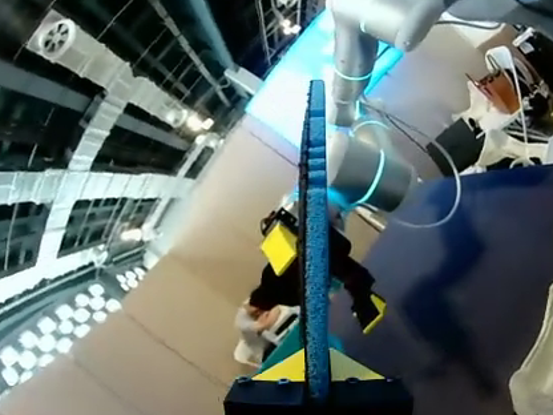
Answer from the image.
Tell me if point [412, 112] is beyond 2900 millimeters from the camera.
no
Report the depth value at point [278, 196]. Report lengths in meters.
about 2.50 meters
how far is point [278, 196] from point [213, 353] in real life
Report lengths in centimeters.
about 158 centimeters
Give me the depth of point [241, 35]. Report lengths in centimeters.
about 555 centimeters
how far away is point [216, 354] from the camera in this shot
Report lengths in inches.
about 92 inches
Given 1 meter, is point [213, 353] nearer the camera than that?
no
